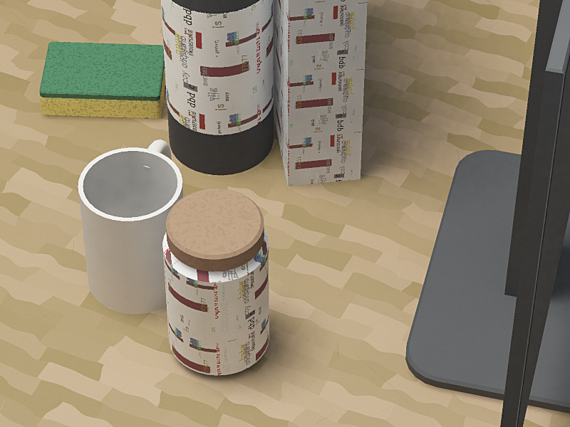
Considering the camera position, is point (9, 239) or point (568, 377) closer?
point (568, 377)

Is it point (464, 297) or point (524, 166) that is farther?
point (464, 297)

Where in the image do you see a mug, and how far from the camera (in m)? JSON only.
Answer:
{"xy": [128, 242], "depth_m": 1.268}

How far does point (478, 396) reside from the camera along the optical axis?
4.165 feet

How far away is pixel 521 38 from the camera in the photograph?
1.51 meters

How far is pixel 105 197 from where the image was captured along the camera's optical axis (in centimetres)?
131.9

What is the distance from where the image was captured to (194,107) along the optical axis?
4.486ft

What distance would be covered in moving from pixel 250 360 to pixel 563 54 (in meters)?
0.47

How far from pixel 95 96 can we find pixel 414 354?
0.32 metres

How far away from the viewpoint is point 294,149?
1.38 meters

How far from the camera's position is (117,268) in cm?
128.7

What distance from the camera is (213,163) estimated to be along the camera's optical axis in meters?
1.40

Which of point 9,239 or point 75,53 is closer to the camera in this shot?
point 9,239

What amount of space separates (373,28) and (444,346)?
0.33m

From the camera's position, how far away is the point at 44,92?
4.708 feet

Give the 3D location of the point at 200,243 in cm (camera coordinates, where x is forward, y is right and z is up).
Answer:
(120.5, -5.1, -1.8)

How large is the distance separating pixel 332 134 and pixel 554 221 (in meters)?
0.36

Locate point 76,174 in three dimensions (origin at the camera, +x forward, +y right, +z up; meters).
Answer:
(1.410, -0.149, 0.028)
